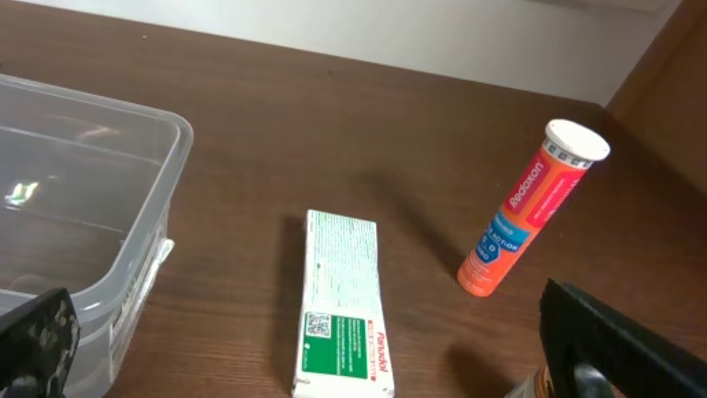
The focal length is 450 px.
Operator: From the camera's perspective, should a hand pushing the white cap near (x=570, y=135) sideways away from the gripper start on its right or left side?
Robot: left
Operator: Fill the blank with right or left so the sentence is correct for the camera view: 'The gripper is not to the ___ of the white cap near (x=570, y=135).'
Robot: right
